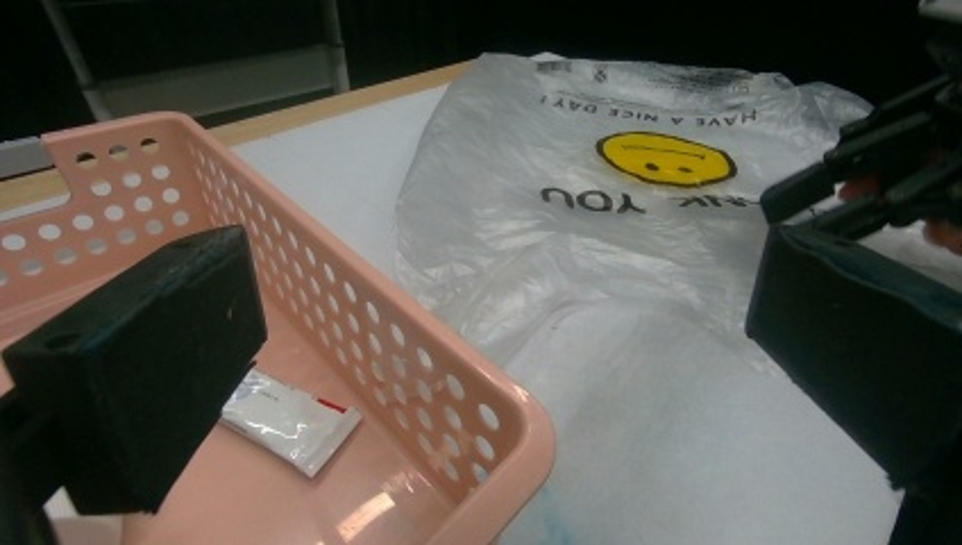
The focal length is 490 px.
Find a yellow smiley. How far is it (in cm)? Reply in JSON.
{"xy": [665, 160], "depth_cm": 42.6}
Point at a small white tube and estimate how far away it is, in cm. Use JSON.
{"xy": [296, 425], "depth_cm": 20.8}
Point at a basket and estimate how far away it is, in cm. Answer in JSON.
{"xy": [439, 468], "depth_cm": 19.0}
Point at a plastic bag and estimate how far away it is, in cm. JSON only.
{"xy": [595, 164], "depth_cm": 41.5}
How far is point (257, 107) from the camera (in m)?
1.65
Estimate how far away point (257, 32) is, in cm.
154.0
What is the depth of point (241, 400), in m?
0.21
